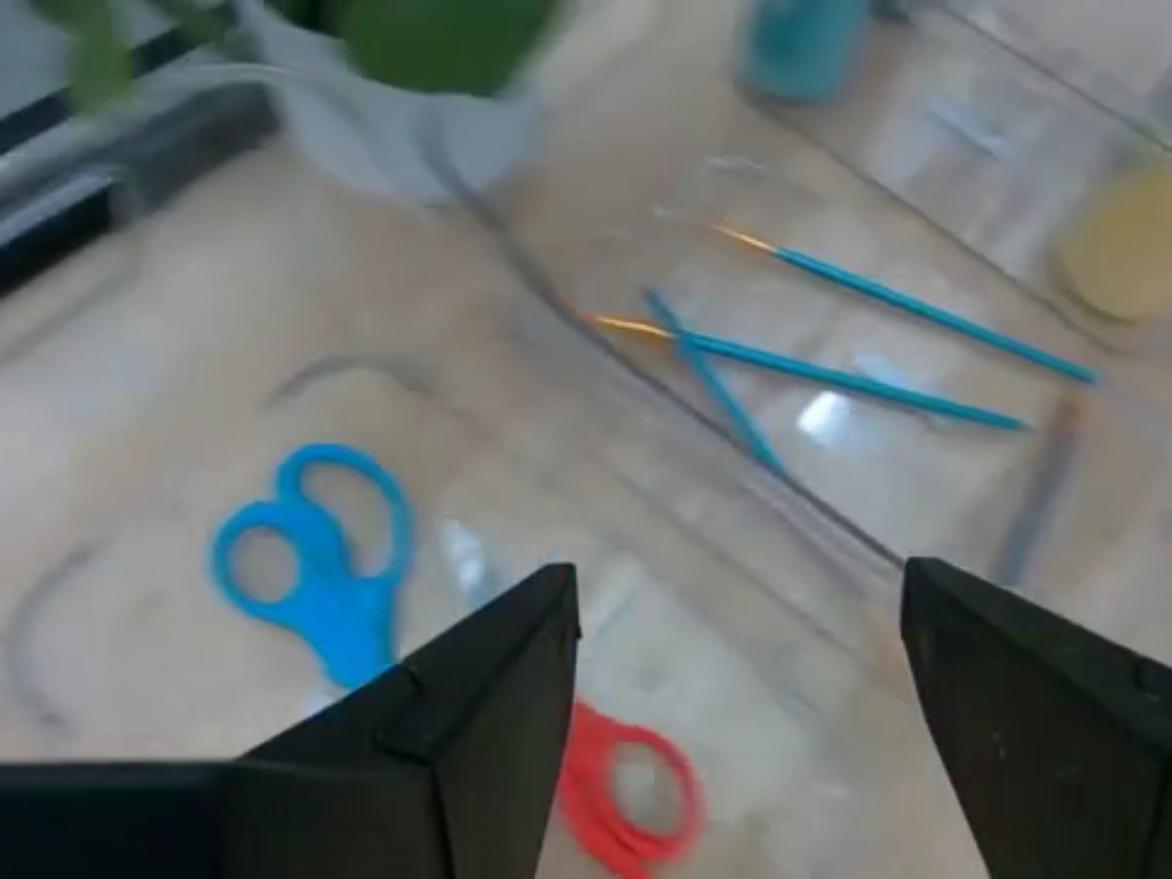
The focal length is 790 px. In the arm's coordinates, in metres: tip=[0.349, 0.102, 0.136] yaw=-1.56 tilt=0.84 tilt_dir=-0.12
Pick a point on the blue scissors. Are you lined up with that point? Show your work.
Blue scissors: at (338, 606)
Where the gripper would land if lowered straight down: (626, 727)
Error right in the picture ≈ -0.088 m
Error up in the picture ≈ 0.032 m
Picture right, in the arm's axes = (cos(yaw), sin(yaw)) = (cos(-1.56), sin(-1.56)) = (0.011, -1.000)
Picture up, in the arm's axes = (-sin(yaw), cos(yaw)) = (1.000, 0.011)
Move = error right × picture right + error up × picture up = -0.088 × (0.011, -1.000) + 0.032 × (1.000, 0.011) = (0.031, 0.088) m
New position = tip + move = (0.349, 0.102) + (0.031, 0.088) = (0.380, 0.190) m
Length of the move = √(0.031² + 0.088²) = 0.093 m
Lined up (within 0.02 m)? 0.093 ≥ 0.02, so no
